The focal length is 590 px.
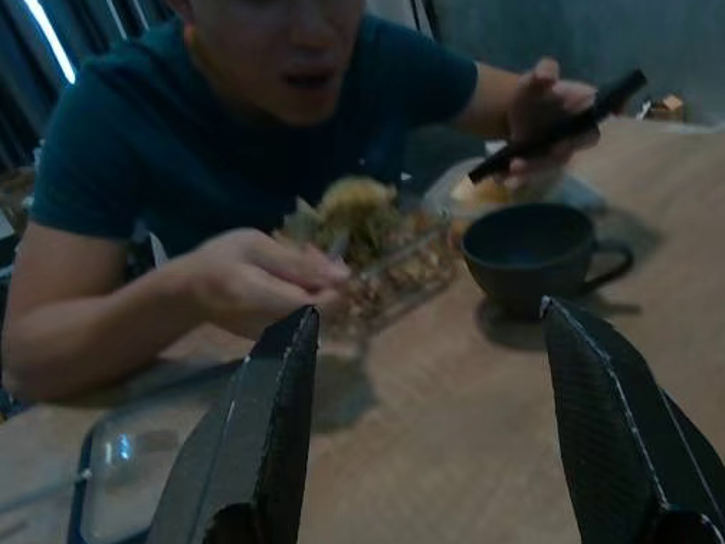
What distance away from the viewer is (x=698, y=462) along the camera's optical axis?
0.070 metres

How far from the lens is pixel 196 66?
57.3 cm

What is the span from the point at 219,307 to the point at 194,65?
0.971 ft

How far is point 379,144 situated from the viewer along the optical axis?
673 millimetres

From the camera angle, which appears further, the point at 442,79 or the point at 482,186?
the point at 442,79

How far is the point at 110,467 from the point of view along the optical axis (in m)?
0.419

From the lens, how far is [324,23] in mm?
473

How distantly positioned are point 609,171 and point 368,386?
35.7cm

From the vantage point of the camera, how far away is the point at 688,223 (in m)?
0.485

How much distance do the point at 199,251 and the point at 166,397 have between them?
134 millimetres

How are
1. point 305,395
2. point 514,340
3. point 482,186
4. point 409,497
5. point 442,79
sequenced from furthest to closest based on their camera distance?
1. point 442,79
2. point 482,186
3. point 514,340
4. point 409,497
5. point 305,395

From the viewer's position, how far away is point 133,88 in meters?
0.569

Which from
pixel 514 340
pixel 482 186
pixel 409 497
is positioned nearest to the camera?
pixel 409 497

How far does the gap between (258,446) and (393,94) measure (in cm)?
63.2

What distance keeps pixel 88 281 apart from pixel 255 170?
19.3 centimetres

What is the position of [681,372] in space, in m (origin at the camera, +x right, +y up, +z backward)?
(0.196, -0.061, -0.356)

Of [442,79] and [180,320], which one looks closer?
[180,320]

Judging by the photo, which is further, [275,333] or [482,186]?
[482,186]

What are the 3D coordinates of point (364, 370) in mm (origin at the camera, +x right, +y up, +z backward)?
(2, -72, -432)

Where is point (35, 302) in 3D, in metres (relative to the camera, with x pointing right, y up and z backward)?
(-0.281, -0.026, -0.519)

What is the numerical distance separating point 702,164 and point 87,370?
591mm

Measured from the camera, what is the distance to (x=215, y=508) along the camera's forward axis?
0.218ft

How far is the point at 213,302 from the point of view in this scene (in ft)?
1.299
